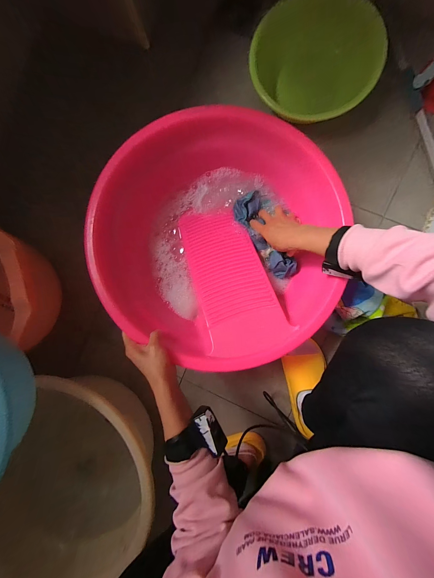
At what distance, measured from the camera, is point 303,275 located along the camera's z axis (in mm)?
491

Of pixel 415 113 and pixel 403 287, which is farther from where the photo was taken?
pixel 415 113

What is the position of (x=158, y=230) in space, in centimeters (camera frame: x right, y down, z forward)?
(-14.4, -14.3, 53.7)

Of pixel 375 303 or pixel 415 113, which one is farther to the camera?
pixel 415 113

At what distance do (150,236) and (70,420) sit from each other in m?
0.553

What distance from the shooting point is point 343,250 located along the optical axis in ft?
1.060

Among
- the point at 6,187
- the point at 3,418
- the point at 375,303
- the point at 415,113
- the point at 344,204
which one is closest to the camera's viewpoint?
the point at 3,418

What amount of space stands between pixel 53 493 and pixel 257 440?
21.21 inches

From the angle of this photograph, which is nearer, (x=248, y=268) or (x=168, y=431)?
(x=168, y=431)

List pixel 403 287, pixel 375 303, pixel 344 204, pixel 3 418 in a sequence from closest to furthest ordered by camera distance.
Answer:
1. pixel 403 287
2. pixel 3 418
3. pixel 344 204
4. pixel 375 303

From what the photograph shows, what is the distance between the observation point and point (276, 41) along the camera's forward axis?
0.500 metres

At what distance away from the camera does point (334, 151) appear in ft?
1.886

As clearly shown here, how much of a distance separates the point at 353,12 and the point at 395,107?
8.38 inches

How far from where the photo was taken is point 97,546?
1.673 ft

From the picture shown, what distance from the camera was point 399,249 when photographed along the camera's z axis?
0.876ft

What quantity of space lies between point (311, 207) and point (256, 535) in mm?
514

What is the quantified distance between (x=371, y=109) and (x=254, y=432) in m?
0.877

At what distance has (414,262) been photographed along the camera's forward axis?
0.253m

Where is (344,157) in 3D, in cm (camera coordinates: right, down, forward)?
(33.3, -34.4, 57.3)

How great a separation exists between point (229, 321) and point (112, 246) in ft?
0.923

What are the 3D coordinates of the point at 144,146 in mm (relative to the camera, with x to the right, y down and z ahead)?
(-144, -287, 439)

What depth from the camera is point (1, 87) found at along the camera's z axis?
563mm

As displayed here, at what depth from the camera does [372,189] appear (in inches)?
21.90
